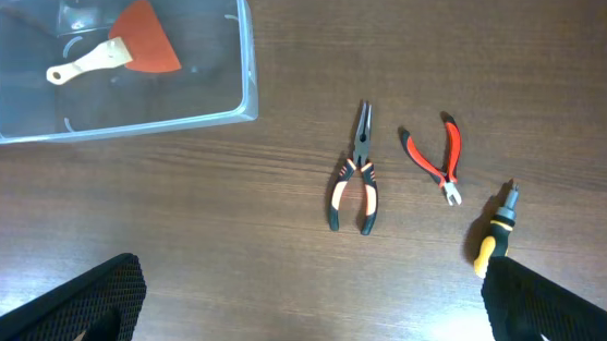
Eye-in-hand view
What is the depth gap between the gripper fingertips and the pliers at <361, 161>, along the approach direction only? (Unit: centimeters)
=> roughly 32.9 centimeters
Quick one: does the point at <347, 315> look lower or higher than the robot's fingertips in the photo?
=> lower
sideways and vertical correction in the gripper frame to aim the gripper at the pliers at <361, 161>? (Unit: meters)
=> 0.059 meters to the right, 0.137 meters down
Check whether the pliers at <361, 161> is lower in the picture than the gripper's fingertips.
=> no
